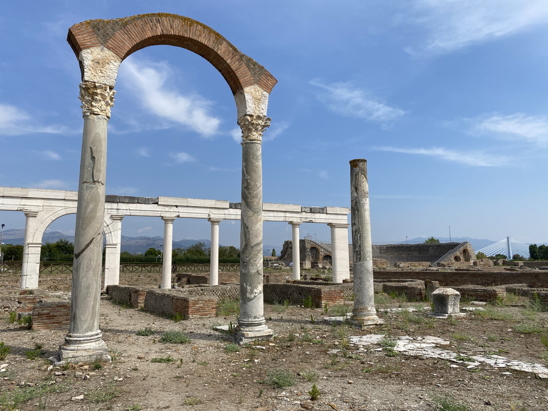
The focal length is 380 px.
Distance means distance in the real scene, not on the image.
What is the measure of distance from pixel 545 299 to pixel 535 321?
3.15 meters

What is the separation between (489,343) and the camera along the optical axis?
7.20 meters

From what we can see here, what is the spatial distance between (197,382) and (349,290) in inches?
443

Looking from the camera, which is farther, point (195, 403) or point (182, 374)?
point (182, 374)

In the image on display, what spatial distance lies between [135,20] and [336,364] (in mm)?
7347

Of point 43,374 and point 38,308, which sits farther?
point 38,308

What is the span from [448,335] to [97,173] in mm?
7692

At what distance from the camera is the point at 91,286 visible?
646 cm

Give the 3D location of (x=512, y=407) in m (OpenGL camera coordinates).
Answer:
(2.48, -2.10, -3.92)

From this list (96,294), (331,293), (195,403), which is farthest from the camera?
(331,293)

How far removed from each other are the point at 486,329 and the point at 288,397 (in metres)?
6.19

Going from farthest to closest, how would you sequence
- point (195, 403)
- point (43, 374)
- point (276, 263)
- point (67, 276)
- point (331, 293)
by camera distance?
point (276, 263)
point (67, 276)
point (331, 293)
point (43, 374)
point (195, 403)

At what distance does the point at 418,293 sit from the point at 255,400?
11.8 meters

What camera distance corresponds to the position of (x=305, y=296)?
13.6 metres

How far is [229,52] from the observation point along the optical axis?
27.7ft

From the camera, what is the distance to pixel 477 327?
28.9 ft

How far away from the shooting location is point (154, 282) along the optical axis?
91.5 feet

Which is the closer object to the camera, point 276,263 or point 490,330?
point 490,330

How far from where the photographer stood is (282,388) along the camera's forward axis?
4902 mm

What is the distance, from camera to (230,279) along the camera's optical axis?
94.7 ft

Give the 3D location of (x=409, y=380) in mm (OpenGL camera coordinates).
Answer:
(1848, -2382, -5148)

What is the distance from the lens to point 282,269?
3794 cm

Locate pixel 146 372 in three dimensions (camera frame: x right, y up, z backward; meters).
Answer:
(-1.90, -2.49, -5.63)
